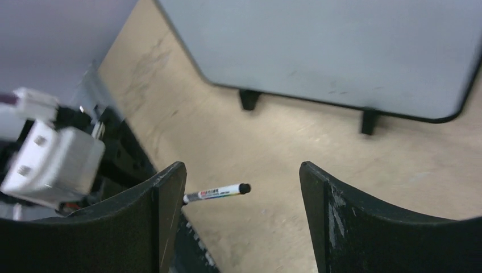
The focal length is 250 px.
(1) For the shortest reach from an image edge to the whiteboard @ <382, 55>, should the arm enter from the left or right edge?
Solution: Right
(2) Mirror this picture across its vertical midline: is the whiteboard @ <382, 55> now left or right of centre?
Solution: Left
